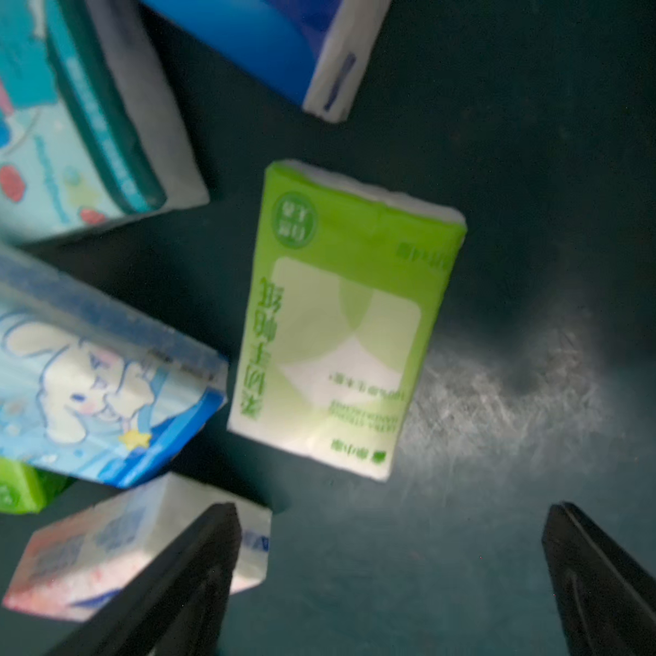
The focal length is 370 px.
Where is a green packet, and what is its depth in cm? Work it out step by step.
Location: (356, 247)
Endpoints: (249, 294), (426, 347)
Size in pixels = sqrt((426 - 249)^2 + (347 - 294)^2) = 185 px
Physical size: about 4.9 cm
Distance = focal length * physical size / size in pixels = 370 * 4.9 / 185 = 9.8 cm
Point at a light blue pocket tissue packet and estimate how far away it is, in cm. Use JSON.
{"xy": [28, 370], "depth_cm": 10.1}
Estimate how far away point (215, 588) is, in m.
0.091
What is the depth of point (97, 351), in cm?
10.6
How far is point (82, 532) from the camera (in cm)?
13.3
